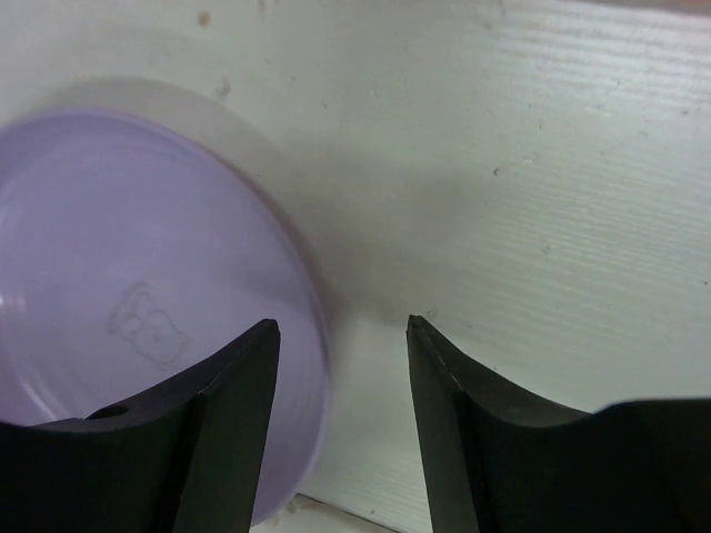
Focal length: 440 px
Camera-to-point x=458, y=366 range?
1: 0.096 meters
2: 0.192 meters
1: 0.096 meters
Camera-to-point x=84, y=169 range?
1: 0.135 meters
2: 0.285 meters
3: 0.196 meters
3: 0.196 meters
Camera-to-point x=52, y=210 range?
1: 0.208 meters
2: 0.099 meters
1: 0.208 meters
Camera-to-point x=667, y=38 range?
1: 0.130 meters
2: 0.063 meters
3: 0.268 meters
1: 0.130 meters
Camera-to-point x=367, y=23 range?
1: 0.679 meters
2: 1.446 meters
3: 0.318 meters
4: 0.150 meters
4: 0.150 meters
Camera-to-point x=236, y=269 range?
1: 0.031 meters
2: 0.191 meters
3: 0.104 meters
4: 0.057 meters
2: 0.191 meters
